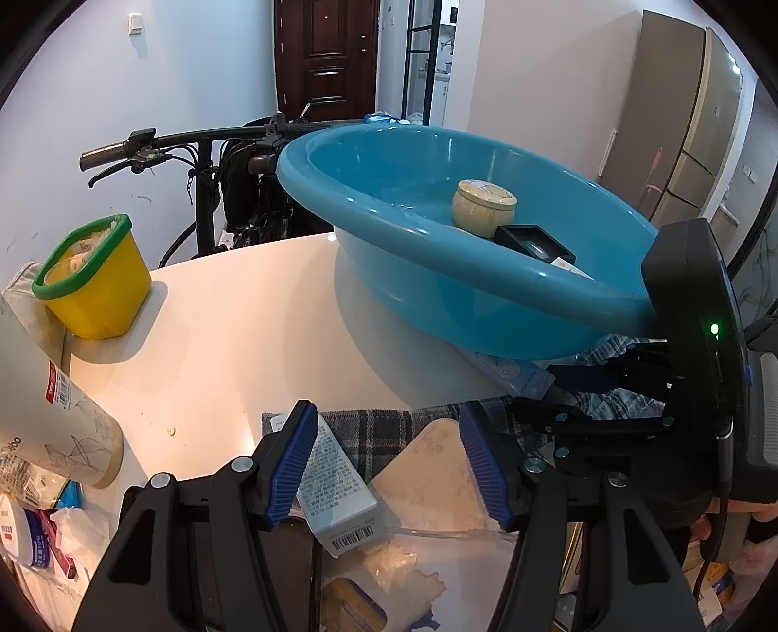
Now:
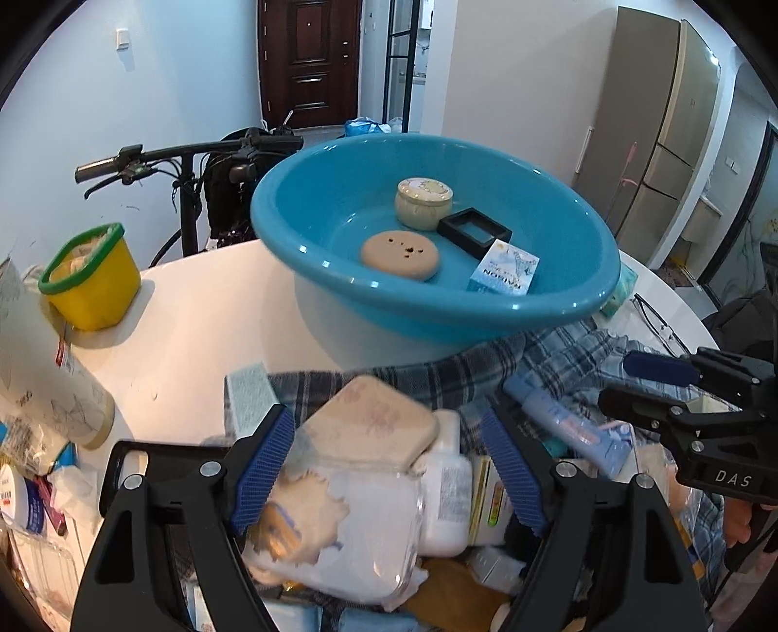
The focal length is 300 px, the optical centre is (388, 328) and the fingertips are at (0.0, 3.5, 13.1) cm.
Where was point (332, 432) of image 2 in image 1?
[413, 492]
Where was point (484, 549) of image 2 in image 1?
[561, 595]
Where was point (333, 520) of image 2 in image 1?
[426, 598]
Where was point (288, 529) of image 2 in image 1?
[367, 606]
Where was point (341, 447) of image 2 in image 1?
[426, 510]
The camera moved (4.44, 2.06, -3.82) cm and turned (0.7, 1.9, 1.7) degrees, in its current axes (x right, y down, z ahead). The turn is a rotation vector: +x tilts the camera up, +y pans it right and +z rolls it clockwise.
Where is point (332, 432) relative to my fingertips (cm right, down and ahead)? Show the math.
In image 1: (413, 492)
Lens distortion: too large to triangulate
Depth by eye ≈ 17.2 cm
Right of the camera ≈ -3.4 cm
Down from the camera ≈ 6.3 cm
Offset = (right, down, depth) − fingertips = (-3.4, 6.3, 17.2) − (0.0, 3.5, 13.1) = (-3.4, 2.8, 4.1) cm
Between the fingers? no
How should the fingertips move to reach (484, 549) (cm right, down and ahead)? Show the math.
In image 1: (561, 595)
Lens distortion: too large to triangulate
Depth by eye ≈ 12.9 cm
Right of the camera ≈ 5.4 cm
Down from the camera ≈ 12.5 cm
Offset = (right, down, depth) − fingertips = (5.4, 12.5, 12.9) − (0.0, 3.5, 13.1) = (5.4, 9.0, -0.2) cm
Between the fingers? no
